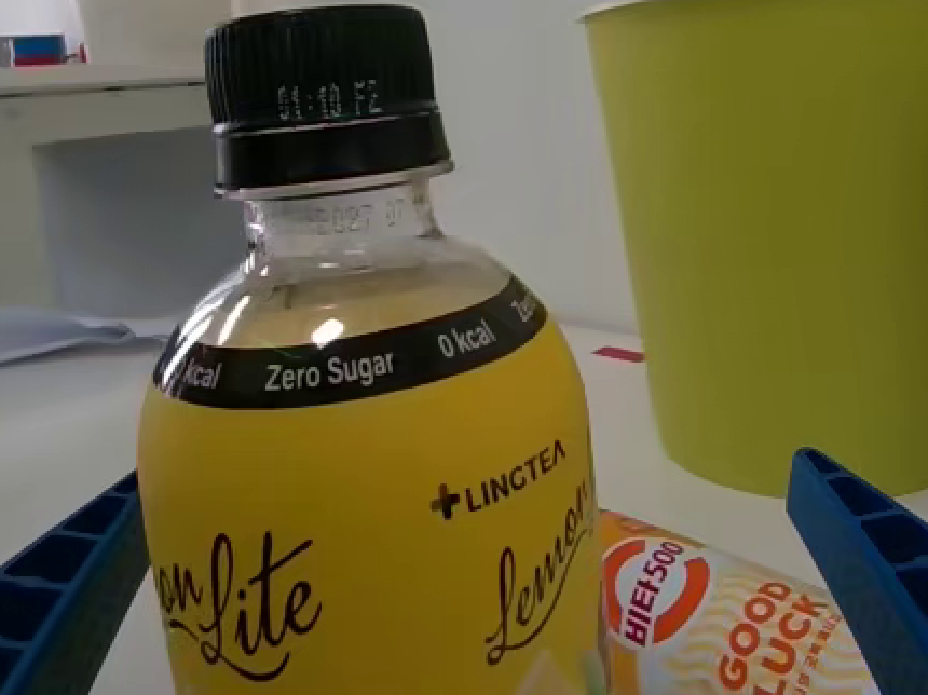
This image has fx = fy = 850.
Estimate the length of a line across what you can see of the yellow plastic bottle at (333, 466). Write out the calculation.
Actual span ≈ 5.9 cm
Edges: (141, 484), (590, 443)
Span in pixels = √((590 − 141)² + (484 − 443)²) = 451 px
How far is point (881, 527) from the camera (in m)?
0.127
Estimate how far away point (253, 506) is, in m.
0.095
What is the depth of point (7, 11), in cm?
153.9
